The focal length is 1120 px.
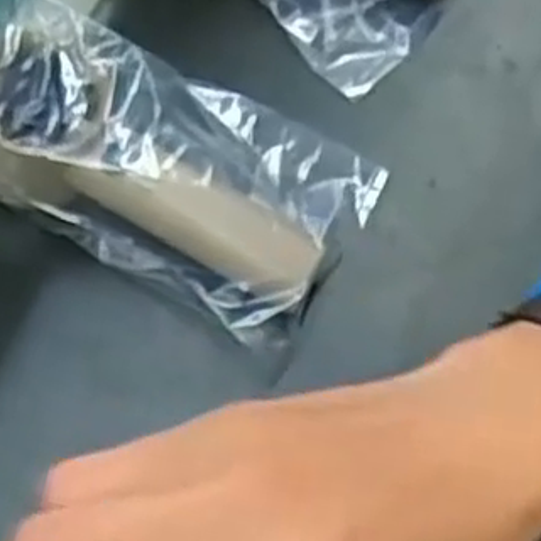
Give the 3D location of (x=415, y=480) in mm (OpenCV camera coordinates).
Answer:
(35, 50, 265)

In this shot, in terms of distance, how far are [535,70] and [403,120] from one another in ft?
0.258

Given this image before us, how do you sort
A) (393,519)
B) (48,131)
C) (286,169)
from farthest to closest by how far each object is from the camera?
(286,169) > (48,131) > (393,519)

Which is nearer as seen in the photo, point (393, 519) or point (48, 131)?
point (393, 519)

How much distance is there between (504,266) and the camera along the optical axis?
50.0 centimetres

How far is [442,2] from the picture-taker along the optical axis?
556 millimetres

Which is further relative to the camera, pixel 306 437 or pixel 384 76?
pixel 384 76

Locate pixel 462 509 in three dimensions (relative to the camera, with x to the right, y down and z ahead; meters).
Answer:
(0.046, 0.058, 0.268)

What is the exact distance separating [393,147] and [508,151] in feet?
0.192

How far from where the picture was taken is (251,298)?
457 mm

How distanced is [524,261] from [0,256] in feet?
0.753

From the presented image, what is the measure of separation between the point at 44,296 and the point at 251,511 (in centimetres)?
24.5

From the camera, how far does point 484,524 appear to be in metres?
0.271

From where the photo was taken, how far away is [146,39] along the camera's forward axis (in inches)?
21.48

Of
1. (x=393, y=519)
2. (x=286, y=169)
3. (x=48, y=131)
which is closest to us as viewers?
(x=393, y=519)

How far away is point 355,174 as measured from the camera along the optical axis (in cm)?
50.2

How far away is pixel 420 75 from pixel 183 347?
176mm

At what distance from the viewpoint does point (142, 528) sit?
0.800ft

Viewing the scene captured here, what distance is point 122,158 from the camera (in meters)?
0.441

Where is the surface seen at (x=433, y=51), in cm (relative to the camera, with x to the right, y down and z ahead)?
(7.9, -10.7, 54.1)

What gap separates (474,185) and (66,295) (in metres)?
0.190

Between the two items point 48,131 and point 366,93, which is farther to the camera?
point 366,93

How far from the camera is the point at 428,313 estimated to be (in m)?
0.481
